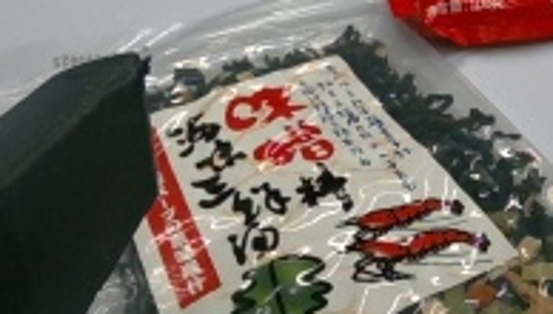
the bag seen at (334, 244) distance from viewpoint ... 18.9 centimetres
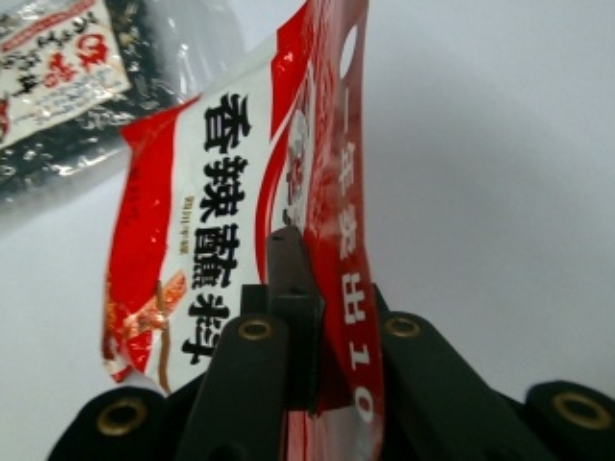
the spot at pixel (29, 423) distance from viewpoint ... 21.7 centimetres
